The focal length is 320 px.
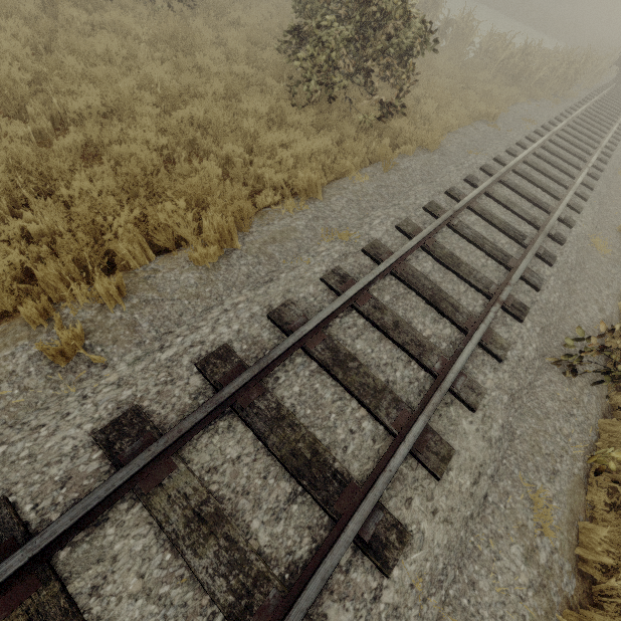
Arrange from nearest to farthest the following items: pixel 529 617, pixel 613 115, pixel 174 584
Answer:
pixel 174 584, pixel 529 617, pixel 613 115

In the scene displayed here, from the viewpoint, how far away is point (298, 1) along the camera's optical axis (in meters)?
8.52

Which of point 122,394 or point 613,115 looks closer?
point 122,394

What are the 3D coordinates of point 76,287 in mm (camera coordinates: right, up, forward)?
(-2714, 262, 3736)

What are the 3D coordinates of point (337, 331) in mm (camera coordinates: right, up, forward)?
(328, -255, 3963)

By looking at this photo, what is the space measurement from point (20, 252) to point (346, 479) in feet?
15.6

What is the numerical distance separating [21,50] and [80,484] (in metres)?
8.00

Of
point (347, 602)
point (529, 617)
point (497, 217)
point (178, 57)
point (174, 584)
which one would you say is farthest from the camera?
point (178, 57)

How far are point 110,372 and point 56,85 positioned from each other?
607 cm

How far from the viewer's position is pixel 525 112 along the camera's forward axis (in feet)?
41.8

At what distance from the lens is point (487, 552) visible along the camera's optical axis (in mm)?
3079

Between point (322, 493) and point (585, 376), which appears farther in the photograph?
point (585, 376)

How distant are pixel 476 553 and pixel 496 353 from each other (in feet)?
7.77

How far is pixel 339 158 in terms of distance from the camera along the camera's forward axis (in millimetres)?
7492

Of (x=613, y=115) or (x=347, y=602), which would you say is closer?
(x=347, y=602)

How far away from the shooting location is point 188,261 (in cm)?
422

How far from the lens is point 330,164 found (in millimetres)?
6660

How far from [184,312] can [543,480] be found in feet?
15.0

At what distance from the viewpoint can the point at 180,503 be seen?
2514mm

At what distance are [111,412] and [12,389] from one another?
919mm

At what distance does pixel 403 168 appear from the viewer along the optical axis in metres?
7.28

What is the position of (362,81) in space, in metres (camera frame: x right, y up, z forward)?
(1.60, 7.07, 10.00)

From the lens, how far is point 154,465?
260 cm
